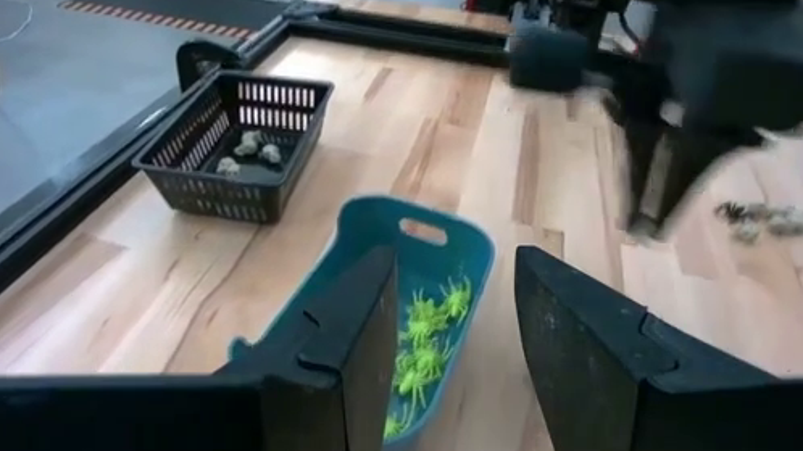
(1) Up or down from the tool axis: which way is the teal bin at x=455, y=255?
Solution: down
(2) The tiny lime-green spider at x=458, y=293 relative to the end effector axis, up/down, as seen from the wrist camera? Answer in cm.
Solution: down: 13.0 cm
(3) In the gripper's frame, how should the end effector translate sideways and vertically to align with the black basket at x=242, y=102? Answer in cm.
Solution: left: 17.1 cm, then down: 4.6 cm
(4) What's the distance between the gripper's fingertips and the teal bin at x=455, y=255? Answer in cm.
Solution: 23.1 cm
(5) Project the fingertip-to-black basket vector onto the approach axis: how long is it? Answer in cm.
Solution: 39.0 cm
